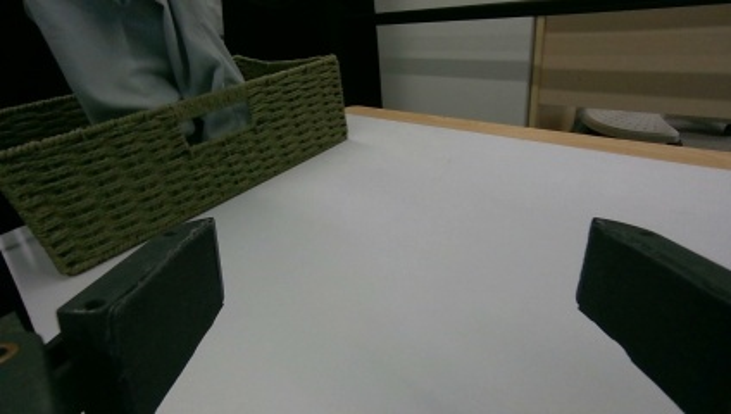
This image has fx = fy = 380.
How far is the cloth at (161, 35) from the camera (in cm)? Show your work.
Actual size ≈ 15.5 cm
Edges: (59, 62), (218, 20)
Apparent size = √((218 − 59)² + (62 − 20)²) = 164 px
Depth = focal length × actual size / apparent size = 380 × 15.5 / 164 = 35.9 cm
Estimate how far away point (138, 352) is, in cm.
6.2
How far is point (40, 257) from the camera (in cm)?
38.3
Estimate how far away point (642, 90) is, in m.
1.23
